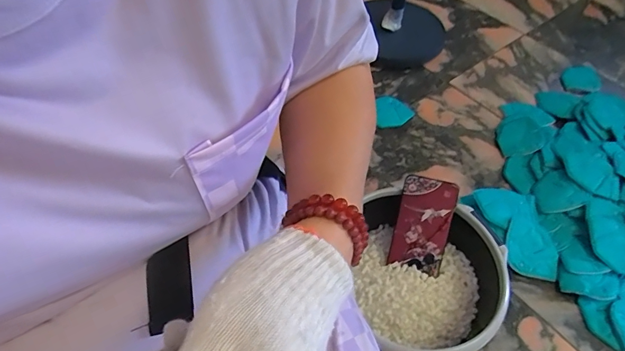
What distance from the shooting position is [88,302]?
28.7 cm

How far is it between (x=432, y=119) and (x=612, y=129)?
1.388 ft

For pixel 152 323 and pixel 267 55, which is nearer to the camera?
pixel 267 55

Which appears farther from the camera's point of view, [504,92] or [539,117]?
[504,92]

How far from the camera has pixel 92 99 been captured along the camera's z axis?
18.9 centimetres

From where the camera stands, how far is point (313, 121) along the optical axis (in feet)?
1.018

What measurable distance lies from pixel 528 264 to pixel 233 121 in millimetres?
793

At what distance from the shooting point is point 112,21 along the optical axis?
0.610 feet

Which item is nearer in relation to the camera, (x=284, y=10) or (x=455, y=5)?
(x=284, y=10)

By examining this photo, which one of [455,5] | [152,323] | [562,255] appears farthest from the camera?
[455,5]

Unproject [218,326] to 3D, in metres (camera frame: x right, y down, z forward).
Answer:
(-0.043, 0.068, 0.184)

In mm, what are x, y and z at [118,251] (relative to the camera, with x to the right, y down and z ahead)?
(-119, 47, 250)

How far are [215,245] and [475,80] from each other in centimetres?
106.8

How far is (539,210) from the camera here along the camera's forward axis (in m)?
0.895

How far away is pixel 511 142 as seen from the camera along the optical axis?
1017 millimetres

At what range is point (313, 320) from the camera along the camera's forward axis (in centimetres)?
20.2

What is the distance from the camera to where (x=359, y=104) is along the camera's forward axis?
329 mm

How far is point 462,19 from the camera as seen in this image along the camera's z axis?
1.363 meters

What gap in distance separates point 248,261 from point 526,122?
1.044m

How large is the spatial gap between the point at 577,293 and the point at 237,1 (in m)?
0.858

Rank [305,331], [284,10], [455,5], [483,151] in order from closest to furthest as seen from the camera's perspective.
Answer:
[305,331]
[284,10]
[483,151]
[455,5]

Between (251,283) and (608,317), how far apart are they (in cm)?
84.3

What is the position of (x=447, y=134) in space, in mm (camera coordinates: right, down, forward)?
(345, -106, 1040)
